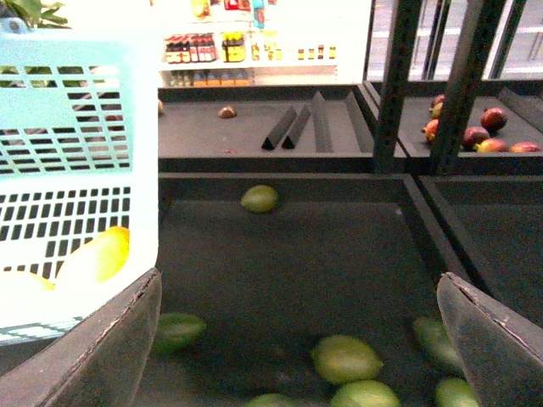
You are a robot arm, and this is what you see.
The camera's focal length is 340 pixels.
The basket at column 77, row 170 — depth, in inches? 17.2
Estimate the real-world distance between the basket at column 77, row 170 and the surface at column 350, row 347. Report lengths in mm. 434
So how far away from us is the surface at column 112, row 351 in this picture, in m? 0.074
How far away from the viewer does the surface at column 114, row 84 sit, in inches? 13.4
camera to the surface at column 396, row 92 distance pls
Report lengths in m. 0.752
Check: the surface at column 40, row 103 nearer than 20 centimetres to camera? No
